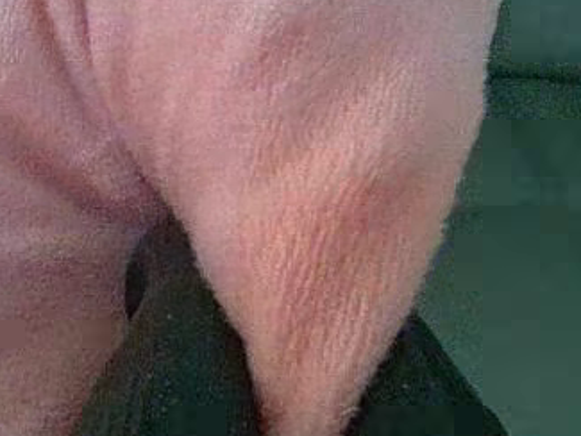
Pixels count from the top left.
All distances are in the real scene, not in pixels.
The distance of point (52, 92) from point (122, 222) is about 2 cm.
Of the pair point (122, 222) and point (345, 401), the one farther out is point (122, 222).
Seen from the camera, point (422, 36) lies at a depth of 7 cm.
